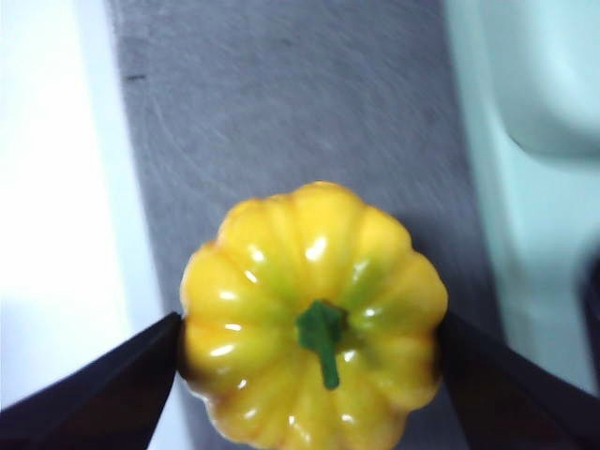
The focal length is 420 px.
(1) depth check: the point at (379,277) beyond the point at (70,370)? Yes or no?
Solution: No
(2) Give the depth of the point at (476,112) relative to the camera. Use millimeters. Roughly is fine.
Solution: 148
(3) distance the point at (476,112) and the point at (470,168)
Use millimeters. Roughly is fine.
Solution: 56
(4) Assess if the point at (525,307) is at a larger distance from the camera than the point at (216,326). Yes or no?
Solution: Yes
(5) Order the point at (258,254) and the point at (470,168) by distance to the camera: which is closest?
Solution: point at (258,254)
(6) Now find how far the point at (70,370) is from the point at (379,277). Use millimeters. Roughly is fine.
Solution: 176
